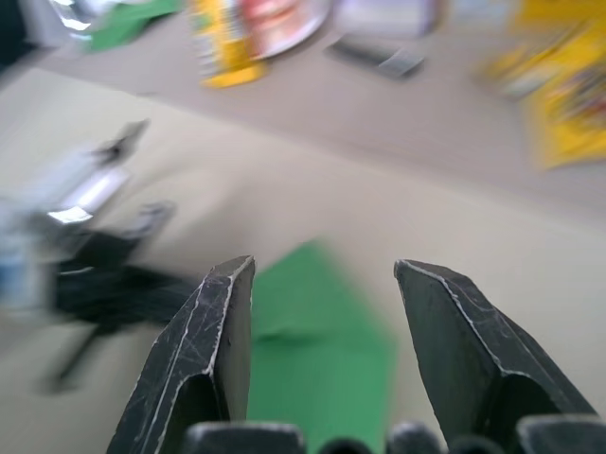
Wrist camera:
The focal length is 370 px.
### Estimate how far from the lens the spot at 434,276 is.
8.1 centimeters

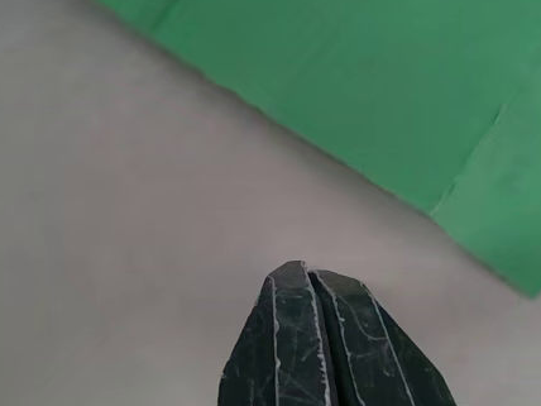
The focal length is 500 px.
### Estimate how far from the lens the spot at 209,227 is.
12.5 centimeters

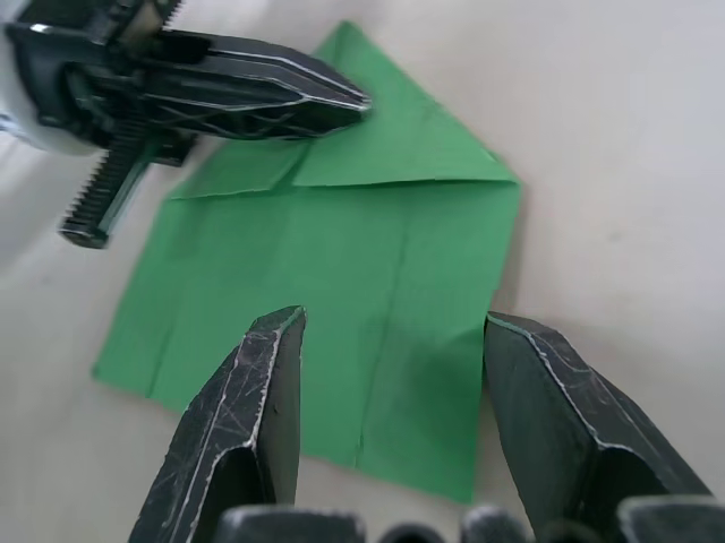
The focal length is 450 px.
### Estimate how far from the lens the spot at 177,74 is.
14.2 centimeters

